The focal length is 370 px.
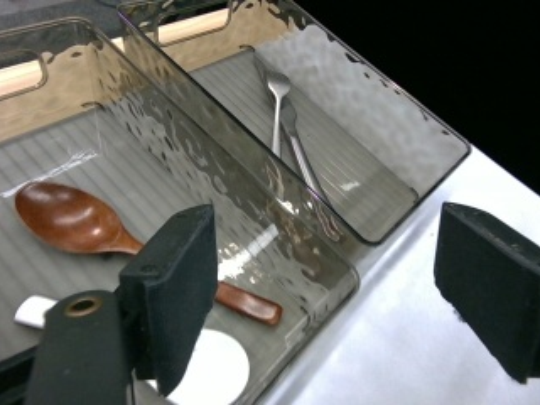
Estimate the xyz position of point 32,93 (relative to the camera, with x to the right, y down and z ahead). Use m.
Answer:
(-0.171, -0.079, 0.278)

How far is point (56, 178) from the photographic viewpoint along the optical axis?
0.274 m

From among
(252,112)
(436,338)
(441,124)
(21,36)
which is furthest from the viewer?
(252,112)

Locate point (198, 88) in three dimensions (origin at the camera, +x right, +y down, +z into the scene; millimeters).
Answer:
(-48, -78, 254)

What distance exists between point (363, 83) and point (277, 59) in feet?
0.362

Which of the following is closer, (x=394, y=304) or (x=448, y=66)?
(x=394, y=304)

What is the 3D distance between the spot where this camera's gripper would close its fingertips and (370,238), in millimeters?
208

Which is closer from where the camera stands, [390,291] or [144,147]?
[390,291]

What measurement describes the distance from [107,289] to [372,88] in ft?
0.887

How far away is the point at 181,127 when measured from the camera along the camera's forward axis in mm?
250

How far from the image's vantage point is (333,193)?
1.073 feet

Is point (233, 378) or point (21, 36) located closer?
point (233, 378)

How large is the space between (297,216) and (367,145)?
0.613ft

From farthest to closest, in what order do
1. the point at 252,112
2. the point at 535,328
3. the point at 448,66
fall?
the point at 448,66 → the point at 252,112 → the point at 535,328

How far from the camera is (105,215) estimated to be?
248mm

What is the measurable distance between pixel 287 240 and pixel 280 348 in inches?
2.91

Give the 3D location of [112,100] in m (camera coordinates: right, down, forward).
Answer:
(-0.127, -0.083, 0.307)

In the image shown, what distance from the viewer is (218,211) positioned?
0.917 ft

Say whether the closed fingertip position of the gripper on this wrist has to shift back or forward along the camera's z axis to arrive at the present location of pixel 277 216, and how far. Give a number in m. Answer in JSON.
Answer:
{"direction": "forward", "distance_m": 0.113}

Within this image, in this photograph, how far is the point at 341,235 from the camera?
0.215m

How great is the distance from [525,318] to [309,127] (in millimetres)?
317

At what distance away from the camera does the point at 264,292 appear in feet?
0.856

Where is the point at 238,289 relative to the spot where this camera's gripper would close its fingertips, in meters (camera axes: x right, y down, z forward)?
(-0.039, 0.051, 0.136)

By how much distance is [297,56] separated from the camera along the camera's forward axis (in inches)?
14.85

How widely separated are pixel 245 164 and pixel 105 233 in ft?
0.326

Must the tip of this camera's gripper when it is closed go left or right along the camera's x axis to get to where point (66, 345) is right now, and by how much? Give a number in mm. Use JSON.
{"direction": "left", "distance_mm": 49}

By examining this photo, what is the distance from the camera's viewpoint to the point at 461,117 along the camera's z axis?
706 millimetres
